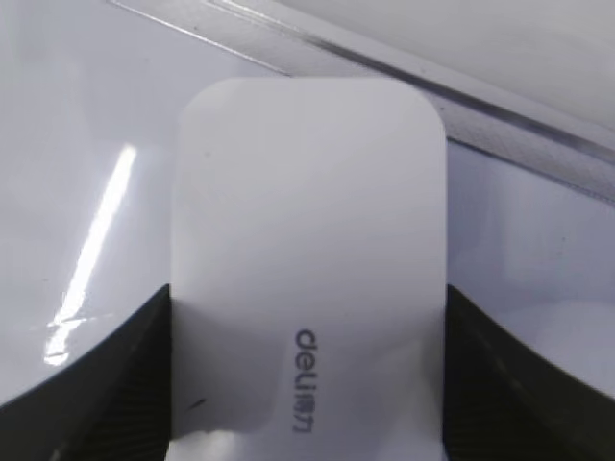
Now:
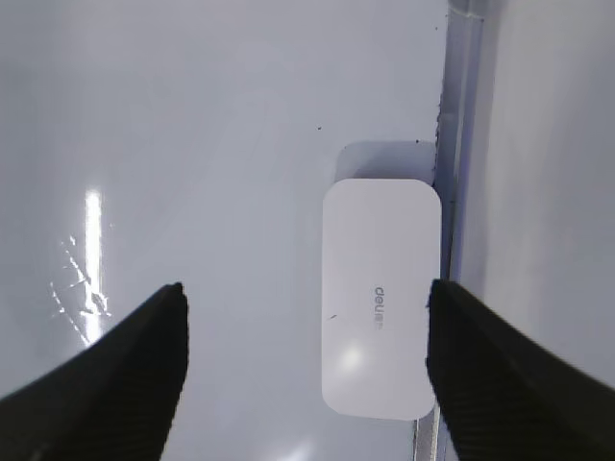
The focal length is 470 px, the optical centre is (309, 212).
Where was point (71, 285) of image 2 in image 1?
out of view
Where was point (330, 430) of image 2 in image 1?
out of view
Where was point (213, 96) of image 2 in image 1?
out of view
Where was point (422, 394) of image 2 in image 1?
out of view
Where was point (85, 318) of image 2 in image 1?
out of view
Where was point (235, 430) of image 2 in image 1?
out of view
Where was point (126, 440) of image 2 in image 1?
on the gripper
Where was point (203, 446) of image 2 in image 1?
out of view
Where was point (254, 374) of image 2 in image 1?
out of view
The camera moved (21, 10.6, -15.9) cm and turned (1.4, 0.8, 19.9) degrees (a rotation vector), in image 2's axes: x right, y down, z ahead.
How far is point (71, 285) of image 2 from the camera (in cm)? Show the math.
Same point in image 1: out of view, so can't triangulate
Estimated depth ≈ 30.9 cm
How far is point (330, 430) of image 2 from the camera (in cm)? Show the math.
Same point in image 1: out of view, so can't triangulate
Estimated depth ≈ 29.4 cm
